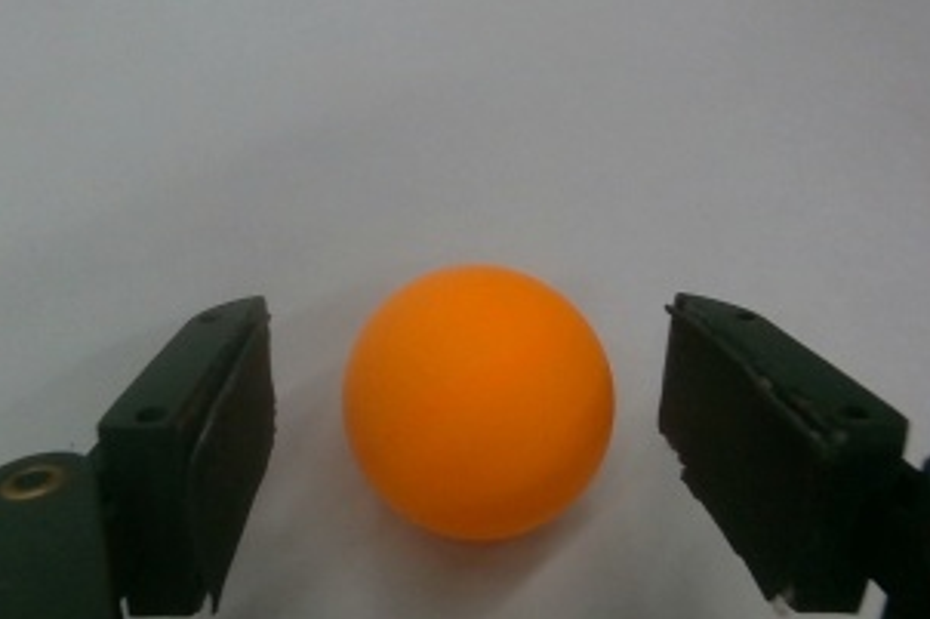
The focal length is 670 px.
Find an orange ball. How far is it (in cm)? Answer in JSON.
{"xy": [478, 401], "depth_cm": 8.6}
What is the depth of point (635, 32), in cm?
19.7
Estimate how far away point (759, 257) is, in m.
0.15
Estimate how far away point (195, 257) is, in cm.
13.3
